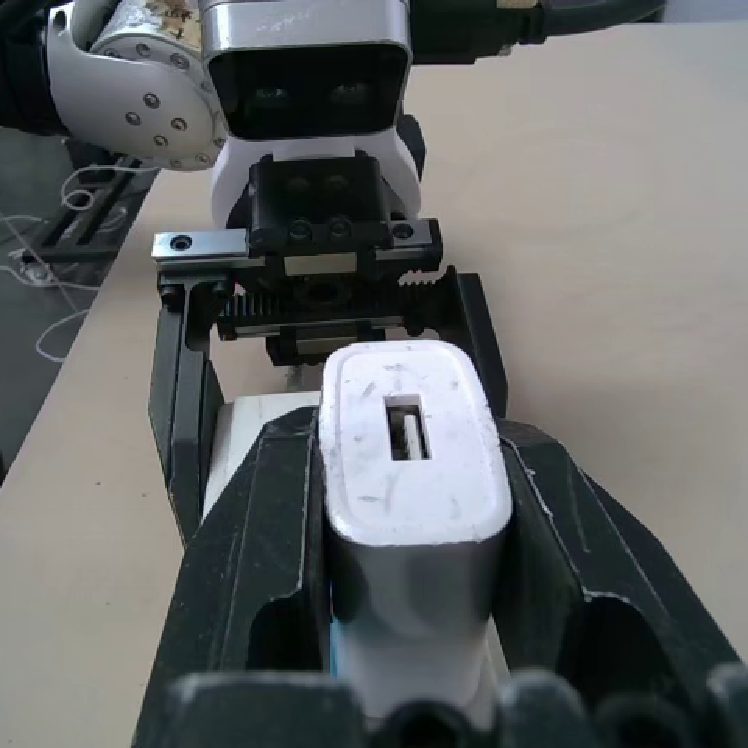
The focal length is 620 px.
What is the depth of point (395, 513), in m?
0.07
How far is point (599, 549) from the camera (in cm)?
6.3
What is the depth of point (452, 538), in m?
0.07
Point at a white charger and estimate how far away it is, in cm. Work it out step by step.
Pixel: (415, 479)
Edge pixels: (334, 533), (506, 521)
Size in pixels = √((506 − 334)² + (533 − 521)²) = 172 px
True size ≈ 2.0 cm
Distance = focal length × true size / size in pixels = 620 × 2.0 / 172 = 7.2 cm
